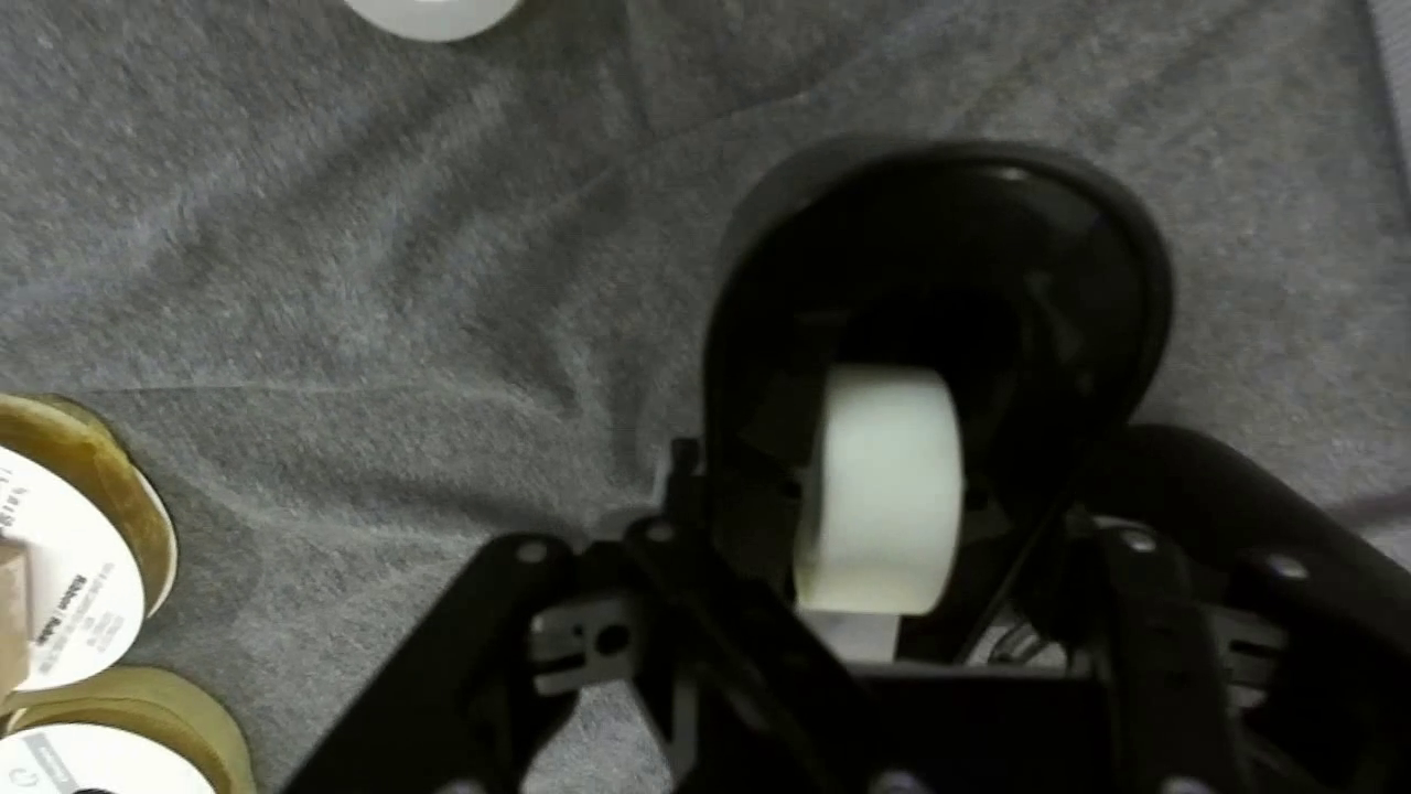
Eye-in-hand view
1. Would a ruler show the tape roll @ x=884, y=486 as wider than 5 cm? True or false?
False
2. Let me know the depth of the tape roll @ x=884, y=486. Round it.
12 cm
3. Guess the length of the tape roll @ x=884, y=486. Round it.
4 cm
